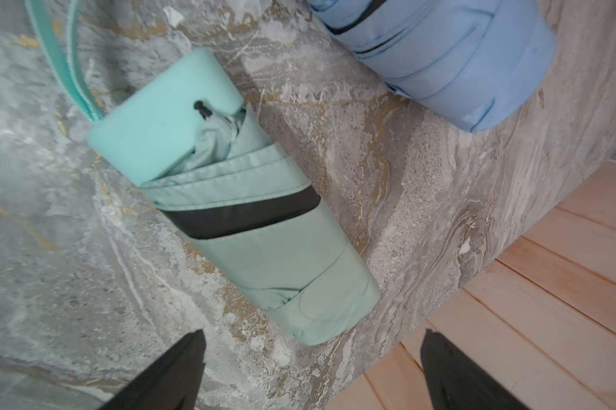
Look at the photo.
left or right from the jaws to the mint umbrella seen at (254, 228) ... Left
TCP approach distance the mint umbrella seen at (254, 228) ... 0.03m
